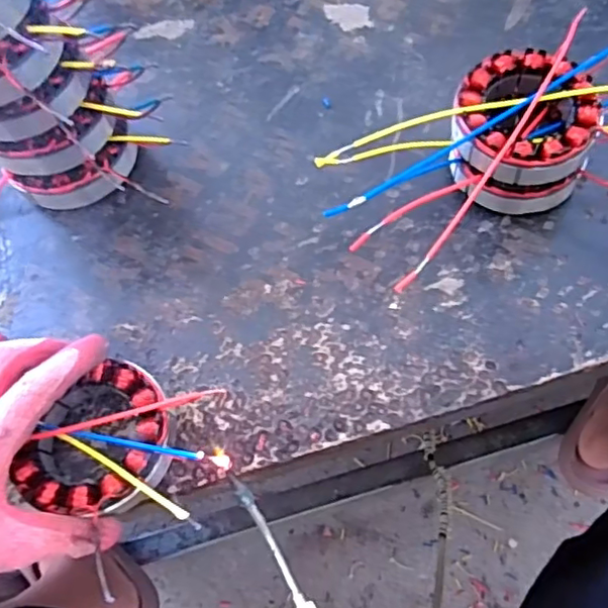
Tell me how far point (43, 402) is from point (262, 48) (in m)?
0.316

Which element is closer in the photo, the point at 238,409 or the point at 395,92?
the point at 238,409

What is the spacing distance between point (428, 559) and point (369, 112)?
24.50 inches

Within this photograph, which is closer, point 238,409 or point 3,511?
point 3,511

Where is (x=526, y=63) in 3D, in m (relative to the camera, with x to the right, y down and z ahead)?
(0.141, -0.150, 0.374)

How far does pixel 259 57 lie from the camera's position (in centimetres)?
48.1

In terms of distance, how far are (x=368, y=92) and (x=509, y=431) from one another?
45.7 cm

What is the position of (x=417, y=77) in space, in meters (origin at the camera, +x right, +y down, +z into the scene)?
(0.088, -0.171, 0.458)

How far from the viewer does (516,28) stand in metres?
0.466

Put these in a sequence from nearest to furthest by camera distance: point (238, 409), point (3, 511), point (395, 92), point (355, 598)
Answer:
1. point (3, 511)
2. point (238, 409)
3. point (395, 92)
4. point (355, 598)

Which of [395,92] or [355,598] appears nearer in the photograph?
[395,92]

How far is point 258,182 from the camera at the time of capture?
42.9cm

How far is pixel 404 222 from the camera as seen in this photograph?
1.328 ft

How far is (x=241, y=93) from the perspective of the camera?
1.524ft

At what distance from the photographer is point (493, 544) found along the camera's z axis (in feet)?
2.657

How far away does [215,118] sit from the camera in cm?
45.5

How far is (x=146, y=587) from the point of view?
69.0 centimetres

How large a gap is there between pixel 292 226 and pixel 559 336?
186 millimetres

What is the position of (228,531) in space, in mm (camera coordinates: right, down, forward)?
(-86, 271, 726)

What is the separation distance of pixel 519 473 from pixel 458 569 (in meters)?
0.158

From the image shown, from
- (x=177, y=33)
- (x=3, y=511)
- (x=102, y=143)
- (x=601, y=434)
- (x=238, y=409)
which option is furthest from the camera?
(x=601, y=434)

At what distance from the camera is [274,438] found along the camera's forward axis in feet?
1.167

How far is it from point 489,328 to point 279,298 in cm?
13.4
